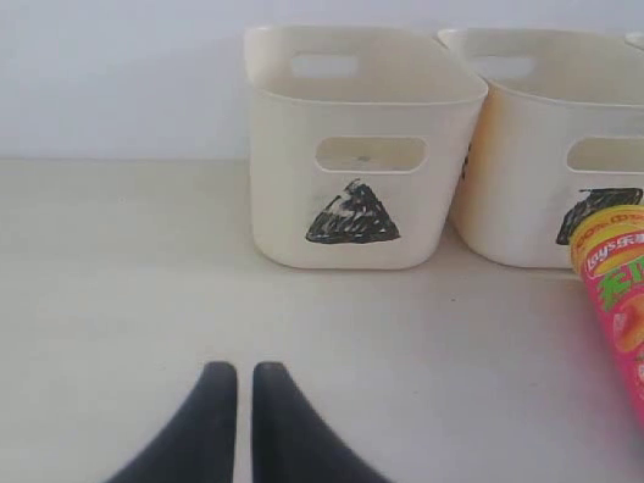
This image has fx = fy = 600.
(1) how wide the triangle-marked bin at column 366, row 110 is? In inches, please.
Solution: 6.0 in
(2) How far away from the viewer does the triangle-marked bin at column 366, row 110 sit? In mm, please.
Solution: 390 mm
